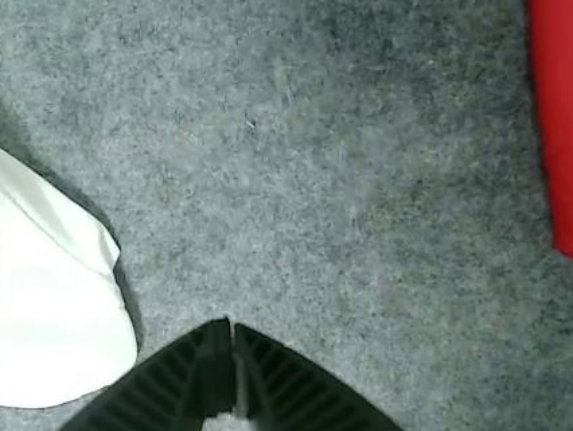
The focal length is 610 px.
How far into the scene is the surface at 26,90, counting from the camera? Roughly 0.219 metres.
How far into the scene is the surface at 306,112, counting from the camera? Roughly 0.220 metres.
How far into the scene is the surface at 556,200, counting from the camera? Roughly 0.208 metres.
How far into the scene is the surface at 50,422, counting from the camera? Roughly 0.245 metres.
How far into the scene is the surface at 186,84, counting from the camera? Roughly 0.219 metres.
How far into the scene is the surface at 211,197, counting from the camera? Roughly 0.226 metres.
